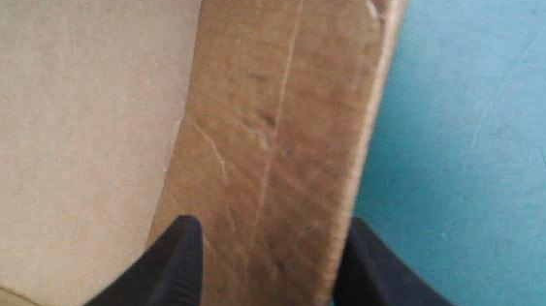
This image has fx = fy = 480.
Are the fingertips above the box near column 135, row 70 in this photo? no
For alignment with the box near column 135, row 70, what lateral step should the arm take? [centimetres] 6.0 centimetres left
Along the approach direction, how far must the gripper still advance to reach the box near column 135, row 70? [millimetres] ~110 millimetres
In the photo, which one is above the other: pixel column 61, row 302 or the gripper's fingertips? the gripper's fingertips
